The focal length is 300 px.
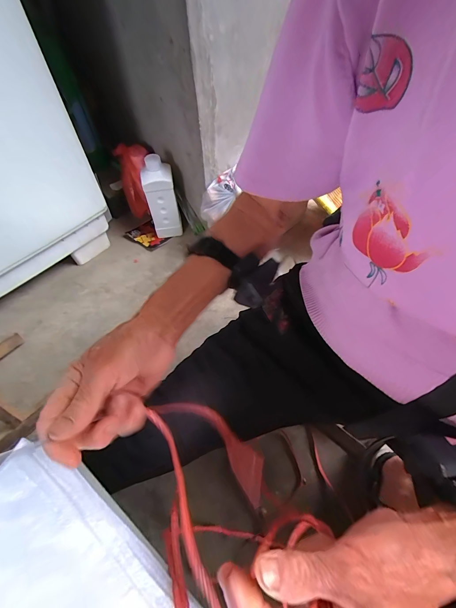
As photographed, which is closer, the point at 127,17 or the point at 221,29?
the point at 221,29

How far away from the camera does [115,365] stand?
9.29 inches

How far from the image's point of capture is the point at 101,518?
11.23 inches

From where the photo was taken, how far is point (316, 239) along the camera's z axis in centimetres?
37.2

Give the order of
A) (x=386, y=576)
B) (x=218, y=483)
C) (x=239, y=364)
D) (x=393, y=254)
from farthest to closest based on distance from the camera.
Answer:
(x=218, y=483)
(x=239, y=364)
(x=393, y=254)
(x=386, y=576)

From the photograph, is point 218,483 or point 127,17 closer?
point 218,483

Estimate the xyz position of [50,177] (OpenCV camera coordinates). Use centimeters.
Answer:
(-37.6, -26.7, 62.8)

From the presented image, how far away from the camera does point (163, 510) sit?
52.3cm

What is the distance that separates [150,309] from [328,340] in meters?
0.209

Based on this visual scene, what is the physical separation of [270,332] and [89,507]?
267 millimetres

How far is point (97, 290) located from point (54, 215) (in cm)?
19.7

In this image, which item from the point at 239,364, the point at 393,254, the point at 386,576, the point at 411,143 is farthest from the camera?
the point at 239,364

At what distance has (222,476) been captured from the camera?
20.43 inches

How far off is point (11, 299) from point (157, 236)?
39.8 cm

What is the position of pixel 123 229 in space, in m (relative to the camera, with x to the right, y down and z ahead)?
(-0.290, -0.207, 0.822)

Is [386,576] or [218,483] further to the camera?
[218,483]

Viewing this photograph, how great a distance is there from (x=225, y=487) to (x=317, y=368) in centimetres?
29.8

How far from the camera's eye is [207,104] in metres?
0.578

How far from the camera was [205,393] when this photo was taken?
376mm

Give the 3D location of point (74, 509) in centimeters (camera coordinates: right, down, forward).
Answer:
(-14.7, 19.7, 28.5)

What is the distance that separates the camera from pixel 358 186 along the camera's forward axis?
245 mm

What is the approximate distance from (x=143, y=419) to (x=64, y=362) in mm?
494

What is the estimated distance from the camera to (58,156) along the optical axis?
0.593 meters
